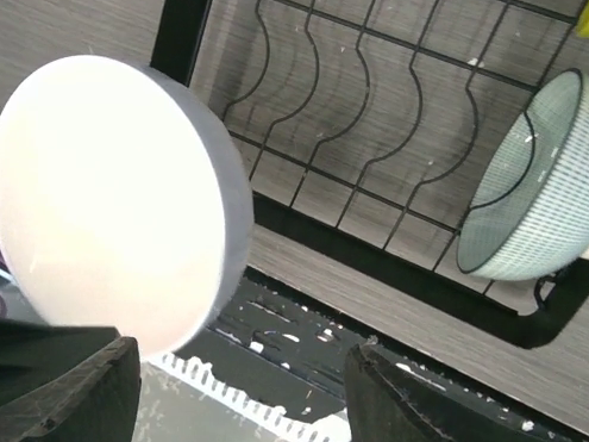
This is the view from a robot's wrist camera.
[request] For alignment with the gridded bowl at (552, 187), would you move the gripper left or right?
[reply] right
[request] How much reach is still needed along the approach axis to get level with the gridded bowl?
[reply] 9.2 cm
